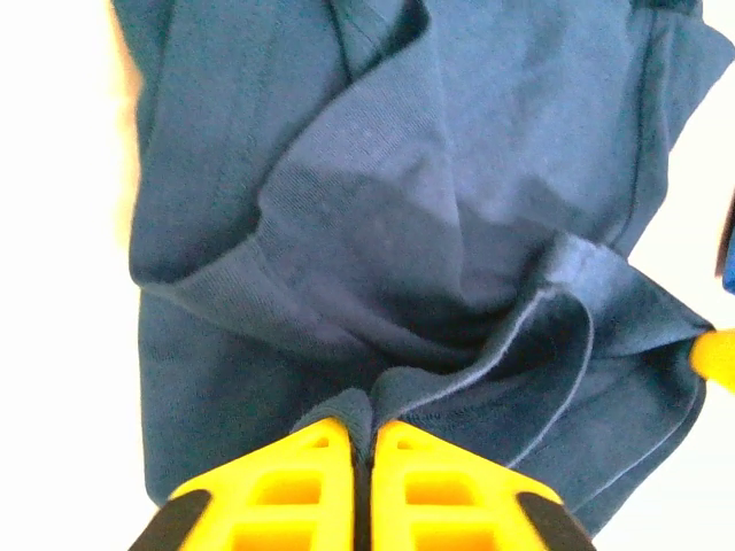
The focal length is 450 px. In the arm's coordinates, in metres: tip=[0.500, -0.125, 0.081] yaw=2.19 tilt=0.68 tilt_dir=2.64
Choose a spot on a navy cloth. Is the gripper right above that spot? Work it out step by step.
Navy cloth: at (399, 195)
Where the gripper would land: (259, 366)
Error right in the picture ≈ 0.042 m
Error up in the picture ≈ 0.051 m
Picture right, in the arm's axes = (cos(yaw), sin(yaw)) = (cos(2.19), sin(2.19)) = (-0.580, 0.814)
Picture up, in the arm's axes = (-sin(yaw), cos(yaw)) = (-0.814, -0.580)
Move = error right × picture right + error up × picture up = 0.042 × (-0.580, 0.814) + 0.051 × (-0.814, -0.580) = (-0.066, 0.005) m
Goal = tip + move = (0.500, -0.125) + (-0.066, 0.005) = (0.434, -0.120) m
Length of the move = √((-0.066)² + 0.005²) = 0.066 m
Lined up (within 0.02 m)? 0.066 ≥ 0.02, so no
